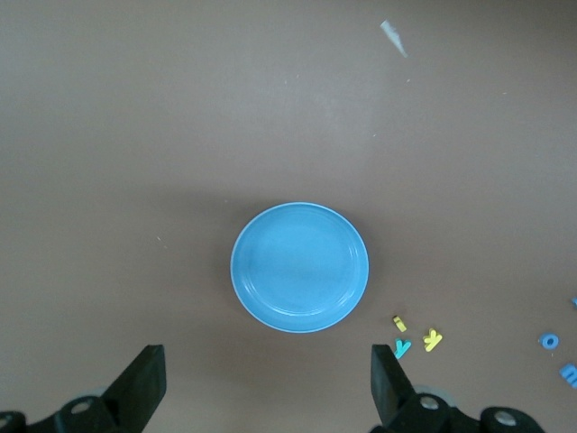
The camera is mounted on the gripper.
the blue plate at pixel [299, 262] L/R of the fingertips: right
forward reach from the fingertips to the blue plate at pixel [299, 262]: 0.35 metres
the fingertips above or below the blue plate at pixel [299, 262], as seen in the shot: below
